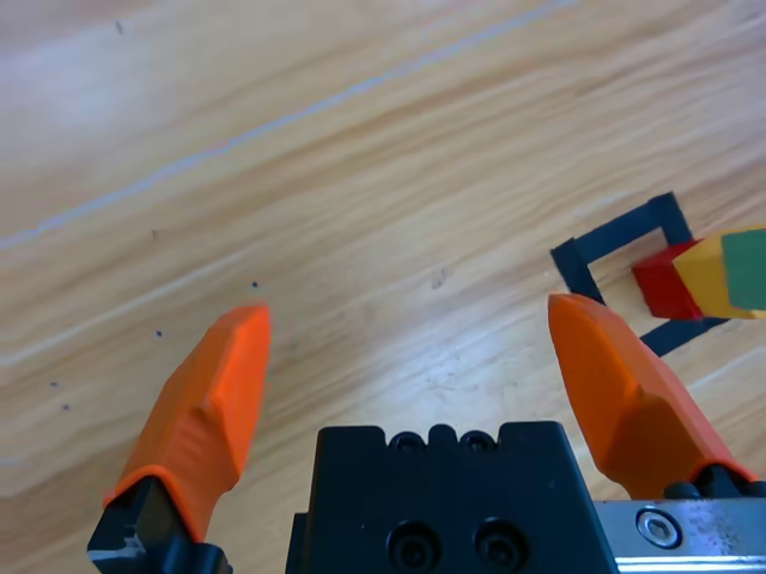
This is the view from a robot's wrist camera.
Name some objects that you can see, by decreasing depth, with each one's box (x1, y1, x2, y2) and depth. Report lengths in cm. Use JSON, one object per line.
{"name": "red block", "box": [632, 240, 704, 319], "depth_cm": 30.8}
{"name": "yellow block", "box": [673, 226, 766, 318], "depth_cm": 26.8}
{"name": "green block", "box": [722, 230, 766, 311], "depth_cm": 24.1}

